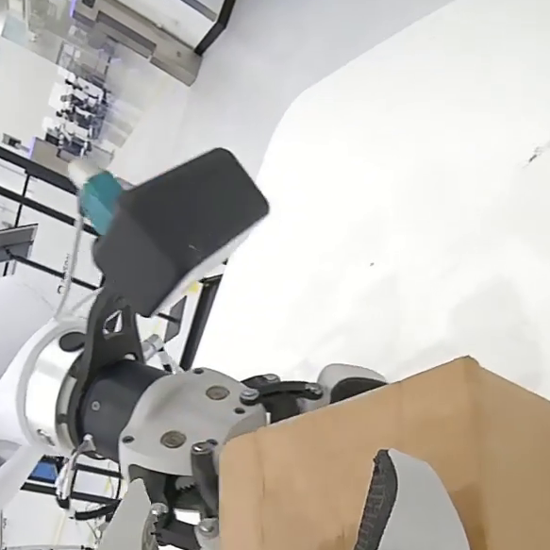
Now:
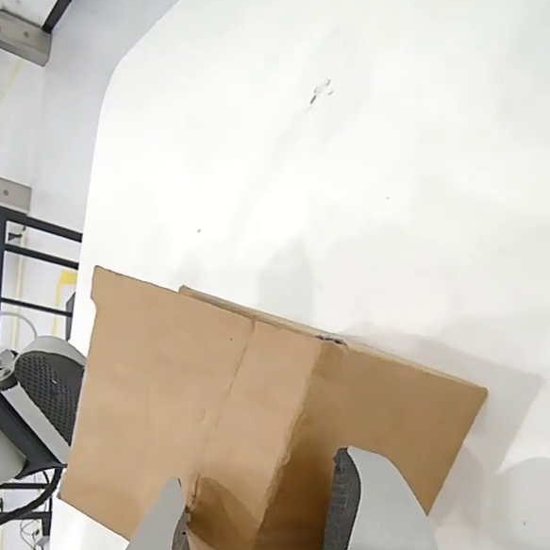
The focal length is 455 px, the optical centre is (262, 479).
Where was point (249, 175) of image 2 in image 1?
[440, 219]
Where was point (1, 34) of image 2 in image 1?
[156, 51]
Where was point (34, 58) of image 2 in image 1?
[182, 77]
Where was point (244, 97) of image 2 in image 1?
[446, 146]
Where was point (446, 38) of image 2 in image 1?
out of view
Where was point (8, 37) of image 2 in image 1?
[161, 54]
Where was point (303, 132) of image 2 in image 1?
[512, 188]
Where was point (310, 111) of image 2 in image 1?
[524, 170]
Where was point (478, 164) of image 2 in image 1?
out of view
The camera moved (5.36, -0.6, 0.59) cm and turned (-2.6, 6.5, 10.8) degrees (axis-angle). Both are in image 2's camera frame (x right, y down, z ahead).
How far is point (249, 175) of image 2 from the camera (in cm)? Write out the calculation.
Match in image 1: (440, 219)
Lens distortion: too large to triangulate
Depth by eye ≈ 26.1 cm
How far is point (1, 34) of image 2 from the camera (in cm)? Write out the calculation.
Match in image 1: (156, 51)
Lens distortion: too large to triangulate
Depth by eye ≈ 300.0 cm
